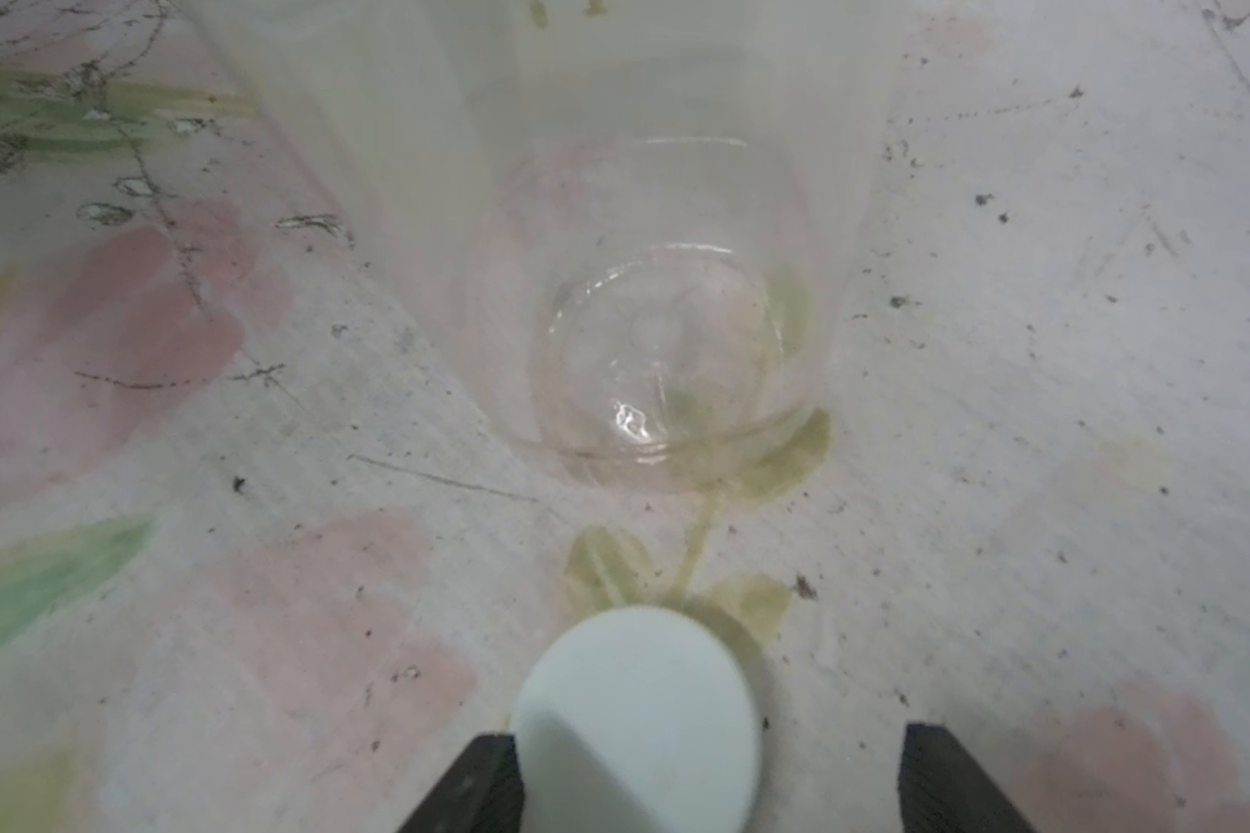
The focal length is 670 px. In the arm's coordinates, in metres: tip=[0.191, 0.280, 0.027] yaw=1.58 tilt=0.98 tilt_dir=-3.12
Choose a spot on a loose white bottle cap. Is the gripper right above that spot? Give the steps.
Loose white bottle cap: at (634, 758)
Where the gripper would land: (707, 766)
Error right in the picture: about -0.011 m
Error up in the picture: about 0.001 m
Picture right, in the arm's axes = (cos(yaw), sin(yaw)) = (cos(1.58), sin(1.58)) = (-0.009, 1.000)
Picture up, in the arm's axes = (-sin(yaw), cos(yaw)) = (-1.000, -0.009)
Move = error right * picture right + error up * picture up = -0.011 * (-0.009, 1.000) + 0.001 * (-1.000, -0.009) = (-0.001, -0.011) m
Target = tip + move = (0.191, 0.280) + (-0.001, -0.011) = (0.190, 0.269) m
Length of the move = sqrt((-0.001)^2 + (-0.011)^2) = 0.011 m
Lined up (within 0.02 m)? 0.011 < 0.02, so yes
